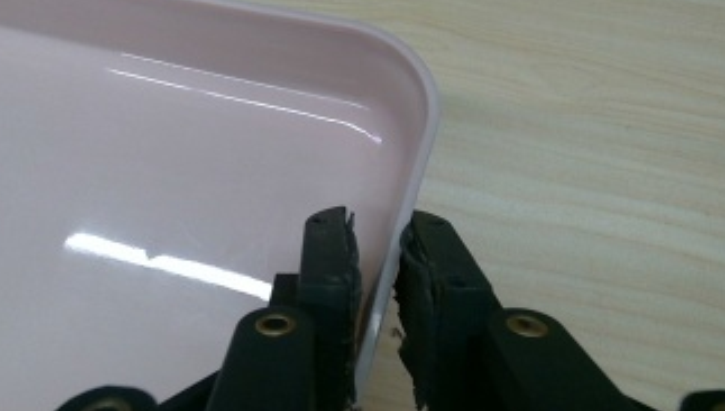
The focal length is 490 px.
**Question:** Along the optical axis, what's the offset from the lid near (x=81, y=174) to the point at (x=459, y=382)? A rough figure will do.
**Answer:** Approx. -102 mm

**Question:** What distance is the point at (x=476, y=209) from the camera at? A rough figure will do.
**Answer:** Approx. 208 mm

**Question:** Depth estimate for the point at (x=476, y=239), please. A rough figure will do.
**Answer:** Approx. 204 mm

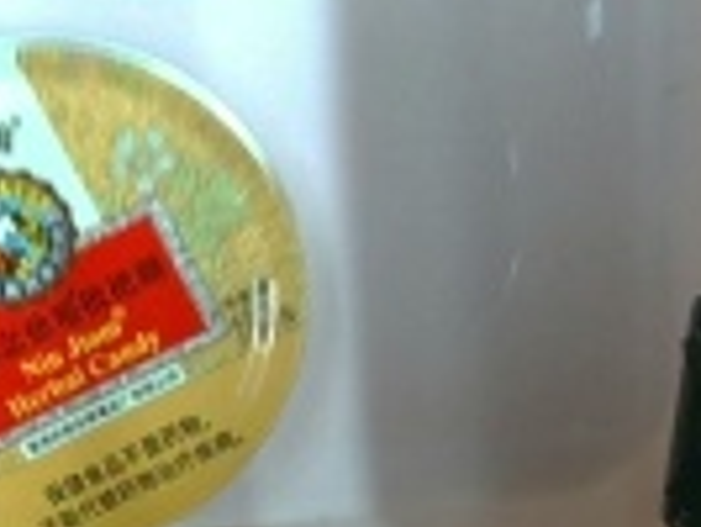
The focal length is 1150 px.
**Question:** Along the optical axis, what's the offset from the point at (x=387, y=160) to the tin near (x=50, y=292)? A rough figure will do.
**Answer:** Approx. -30 mm

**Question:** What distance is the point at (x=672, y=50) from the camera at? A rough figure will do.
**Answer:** Approx. 175 mm

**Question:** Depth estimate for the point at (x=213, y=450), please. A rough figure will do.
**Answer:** Approx. 153 mm

